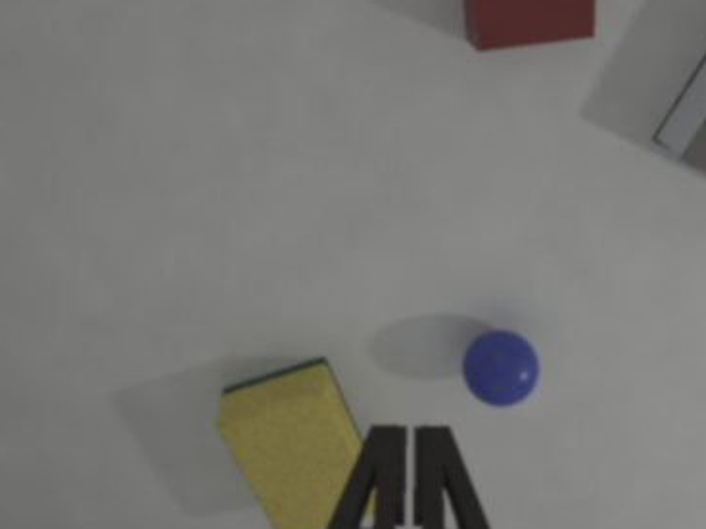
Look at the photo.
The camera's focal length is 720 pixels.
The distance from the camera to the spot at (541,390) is 0.398 m.
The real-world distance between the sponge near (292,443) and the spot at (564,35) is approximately 0.230 m.
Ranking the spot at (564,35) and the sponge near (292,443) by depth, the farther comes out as the sponge near (292,443).
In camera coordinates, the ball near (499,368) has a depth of 0.346 m.
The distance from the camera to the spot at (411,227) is 0.348 m.
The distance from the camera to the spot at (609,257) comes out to 0.361 m.
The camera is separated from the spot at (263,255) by 0.351 m.
